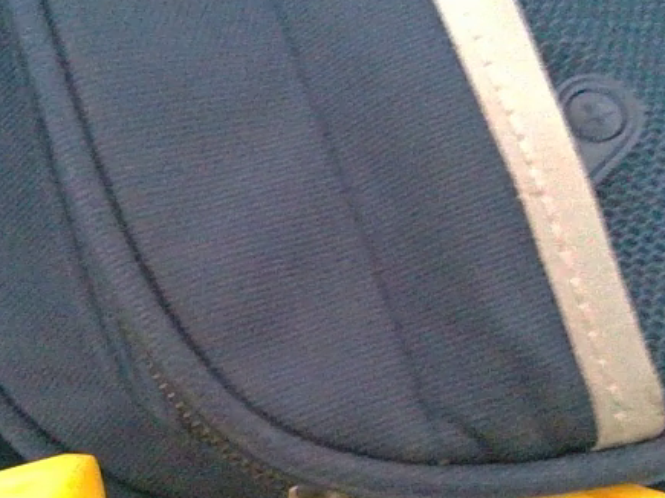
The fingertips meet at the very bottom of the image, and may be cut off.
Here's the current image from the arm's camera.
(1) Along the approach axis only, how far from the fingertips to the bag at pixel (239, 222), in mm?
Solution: 7 mm.
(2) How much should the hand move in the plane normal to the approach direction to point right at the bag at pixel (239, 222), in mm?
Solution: Left: 10 mm and up: 43 mm.
